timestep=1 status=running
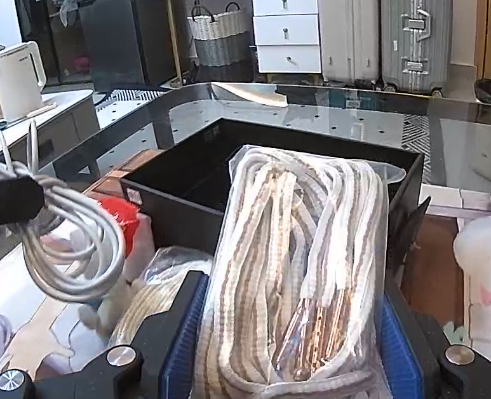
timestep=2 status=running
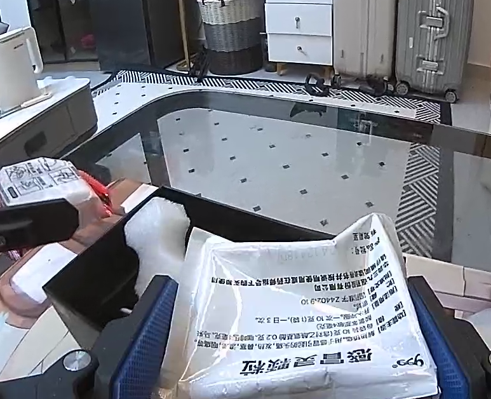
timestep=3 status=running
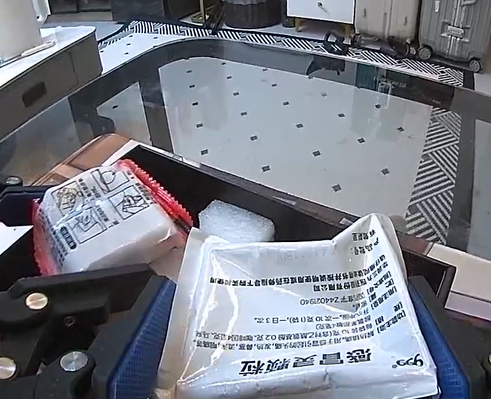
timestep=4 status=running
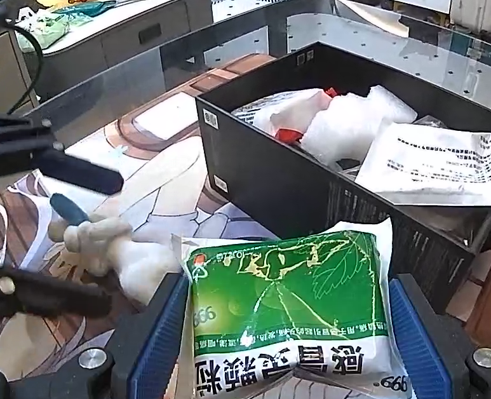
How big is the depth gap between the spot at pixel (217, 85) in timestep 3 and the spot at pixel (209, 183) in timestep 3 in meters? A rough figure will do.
about 0.27 m
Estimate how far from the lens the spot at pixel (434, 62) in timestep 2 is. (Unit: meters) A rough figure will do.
about 1.54 m
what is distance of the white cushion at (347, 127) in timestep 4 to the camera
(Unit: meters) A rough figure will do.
about 0.20 m
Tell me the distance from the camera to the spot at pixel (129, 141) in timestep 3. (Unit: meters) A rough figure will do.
about 0.36 m
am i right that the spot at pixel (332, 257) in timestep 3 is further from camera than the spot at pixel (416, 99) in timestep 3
nope
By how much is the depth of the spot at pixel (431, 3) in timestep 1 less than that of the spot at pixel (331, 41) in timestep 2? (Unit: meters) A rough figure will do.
0.29 m
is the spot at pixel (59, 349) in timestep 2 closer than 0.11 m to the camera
nope
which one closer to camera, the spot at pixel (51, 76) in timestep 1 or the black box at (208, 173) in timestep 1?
the black box at (208, 173) in timestep 1
